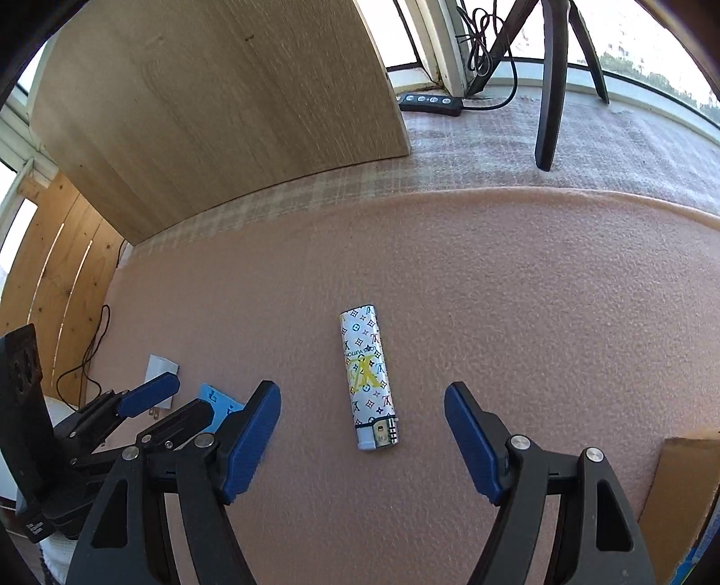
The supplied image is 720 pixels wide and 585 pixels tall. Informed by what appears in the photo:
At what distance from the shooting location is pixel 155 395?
0.164m

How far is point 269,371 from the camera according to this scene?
185 millimetres

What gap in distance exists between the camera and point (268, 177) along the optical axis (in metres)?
0.253

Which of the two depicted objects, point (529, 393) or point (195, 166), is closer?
point (529, 393)

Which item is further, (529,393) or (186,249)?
(186,249)

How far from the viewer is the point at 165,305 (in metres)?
0.275

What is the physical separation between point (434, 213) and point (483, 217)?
34 mm

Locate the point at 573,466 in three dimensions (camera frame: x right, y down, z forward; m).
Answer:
(0.067, 0.048, 0.058)

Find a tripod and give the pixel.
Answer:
(551, 81)

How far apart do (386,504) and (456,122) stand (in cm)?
30.5

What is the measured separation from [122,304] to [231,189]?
302 mm

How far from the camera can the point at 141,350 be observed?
27.2cm

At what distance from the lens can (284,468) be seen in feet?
0.514

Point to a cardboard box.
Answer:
(679, 485)

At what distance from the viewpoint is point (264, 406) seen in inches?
3.77

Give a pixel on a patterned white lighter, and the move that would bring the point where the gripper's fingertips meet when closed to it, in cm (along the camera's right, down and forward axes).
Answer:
[369,375], offset (0.3, -0.2, 1.8)

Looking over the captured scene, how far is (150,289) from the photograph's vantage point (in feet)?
1.016

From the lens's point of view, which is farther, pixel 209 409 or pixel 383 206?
pixel 383 206

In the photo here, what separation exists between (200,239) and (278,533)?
0.315 metres

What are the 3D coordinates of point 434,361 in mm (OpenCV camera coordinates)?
(40, 27, 147)
